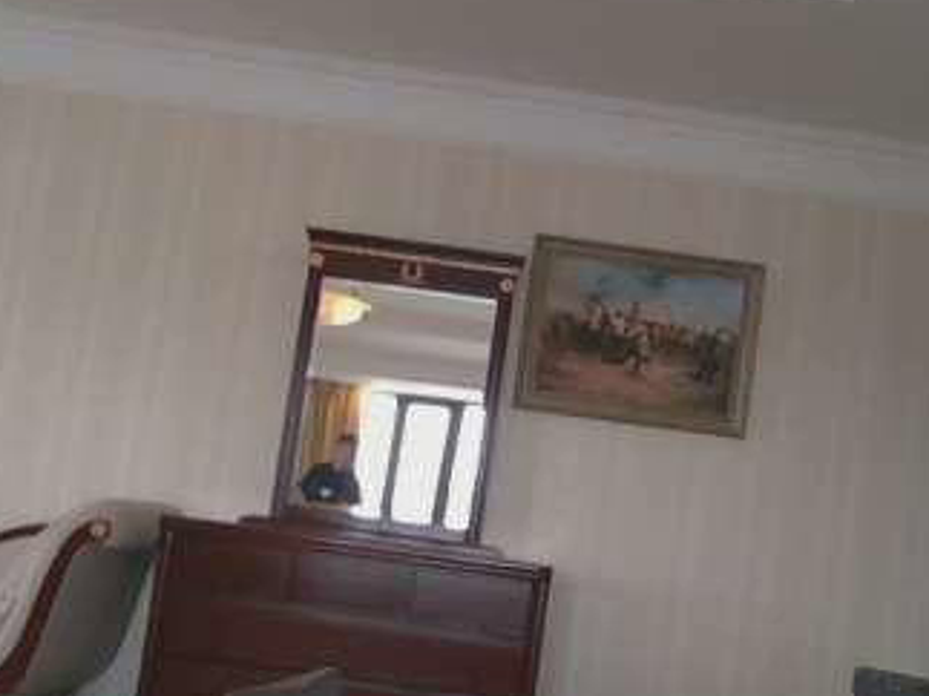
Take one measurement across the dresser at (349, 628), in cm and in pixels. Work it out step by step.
Physical size ≈ 114.6 cm
Endpoints: (151, 613), (538, 644)
Apparent size = sqrt((538 - 151)^2 + (644 - 613)^2) = 388 px
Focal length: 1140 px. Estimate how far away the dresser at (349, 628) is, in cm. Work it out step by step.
Depth = focal length * physical size / apparent size = 1140 * 114.6 / 388 = 336.7 cm
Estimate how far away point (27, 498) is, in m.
3.811
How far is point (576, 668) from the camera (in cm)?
383.6
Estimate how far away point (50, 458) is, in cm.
382.7
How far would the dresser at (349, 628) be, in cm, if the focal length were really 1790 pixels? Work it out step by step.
Depth = focal length * physical size / apparent size = 1790 * 114.6 / 388 = 528.7 cm
